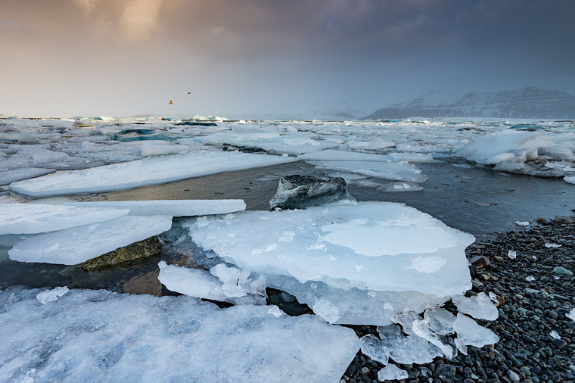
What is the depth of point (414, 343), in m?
1.10
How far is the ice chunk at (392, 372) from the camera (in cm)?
98.2
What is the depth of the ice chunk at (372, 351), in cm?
109.5
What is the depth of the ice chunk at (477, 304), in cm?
130.5
